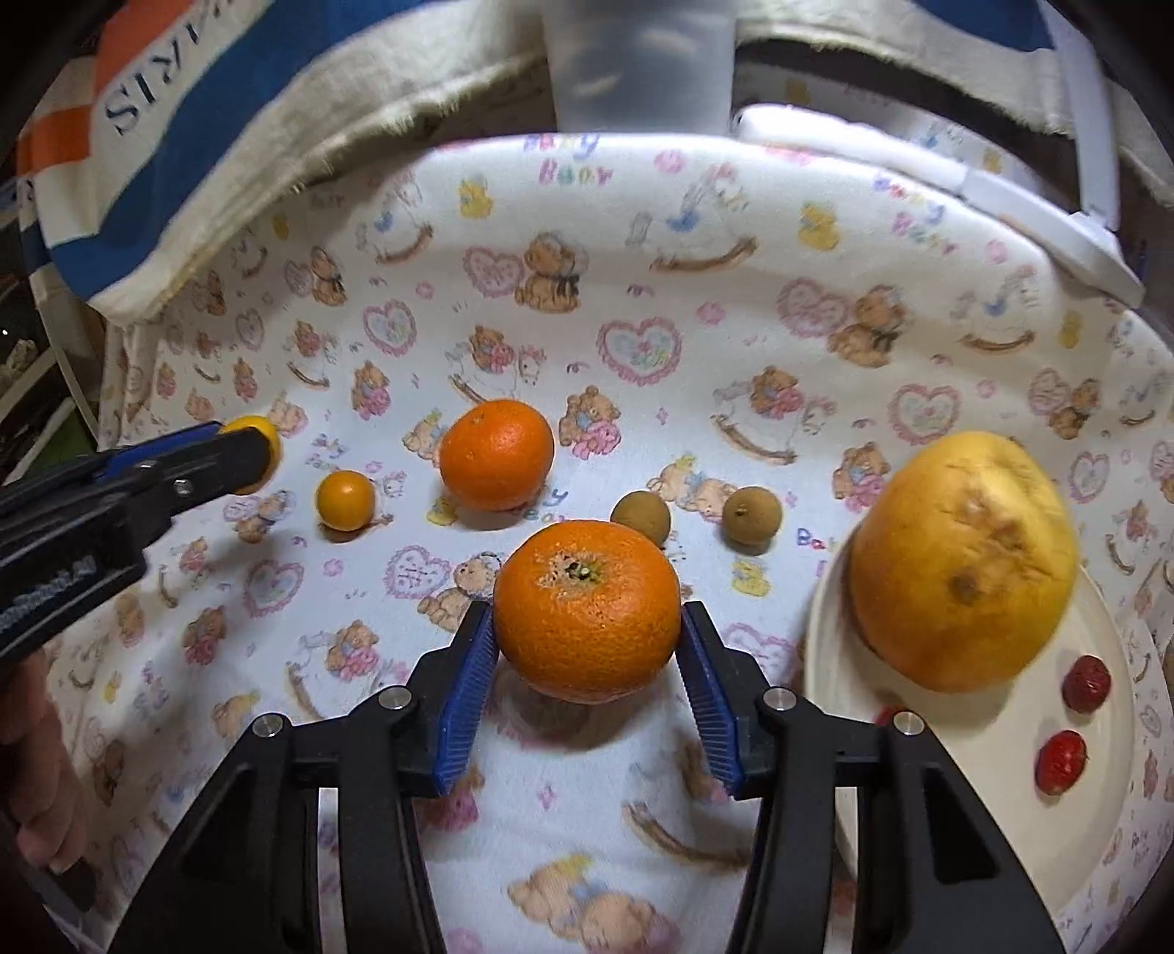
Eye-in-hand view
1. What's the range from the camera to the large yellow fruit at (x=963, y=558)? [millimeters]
87 mm
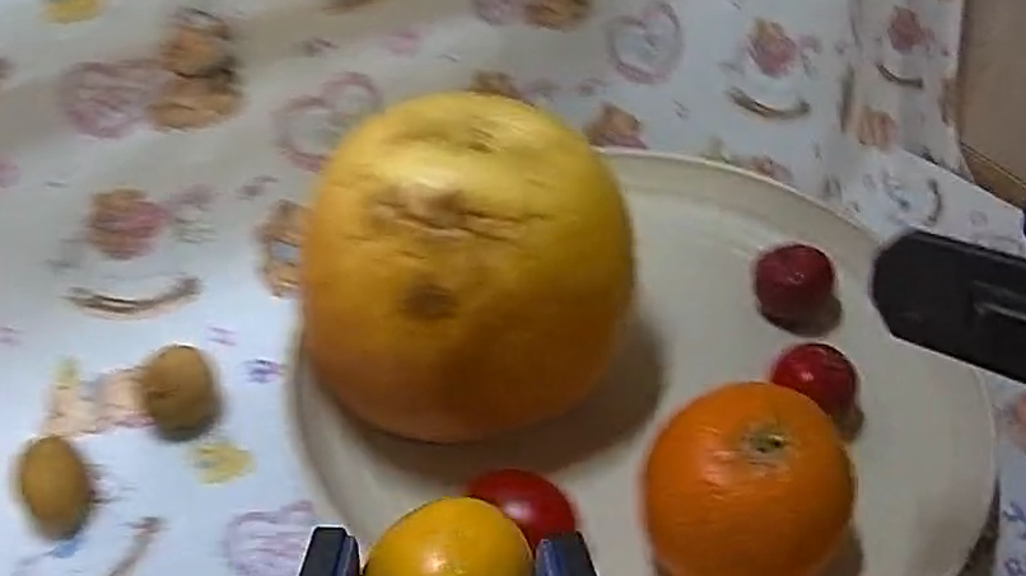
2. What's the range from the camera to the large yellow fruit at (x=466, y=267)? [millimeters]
161 mm
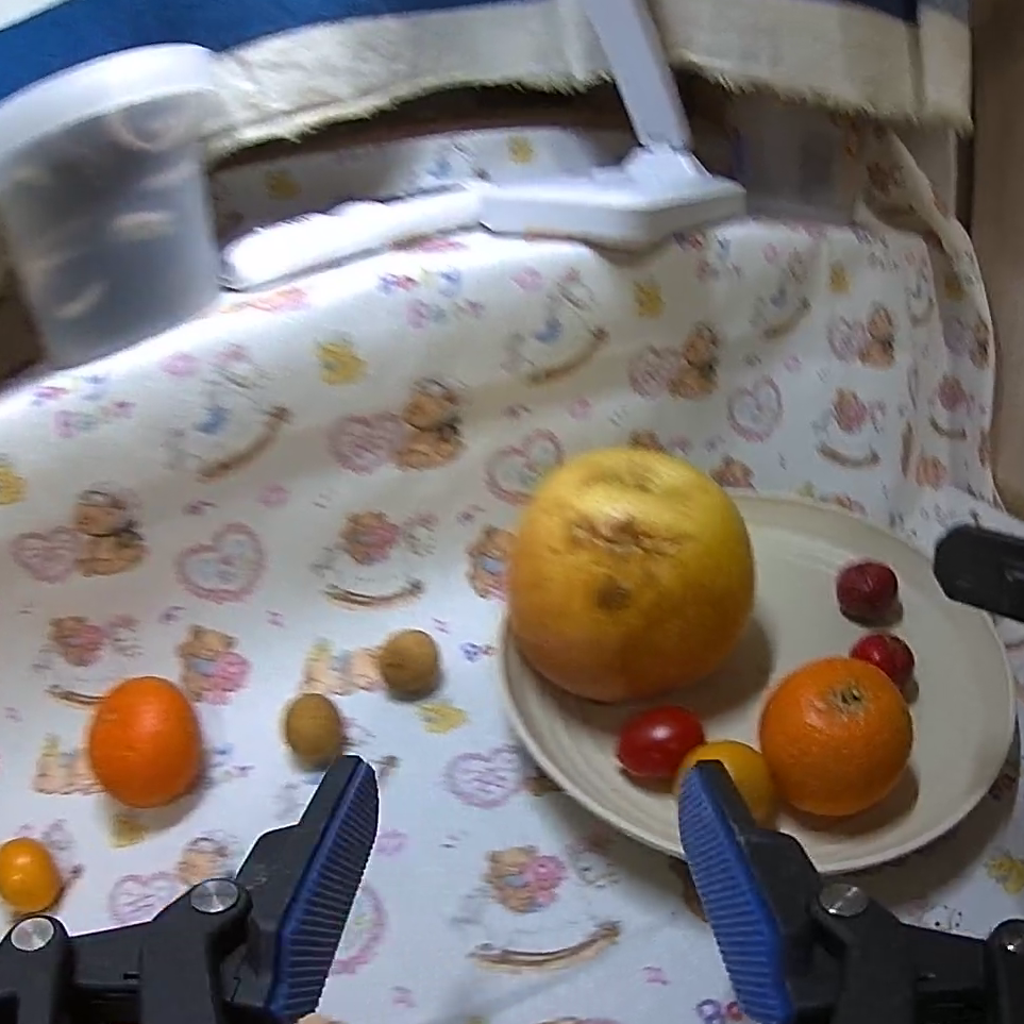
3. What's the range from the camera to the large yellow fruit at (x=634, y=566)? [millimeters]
189 mm
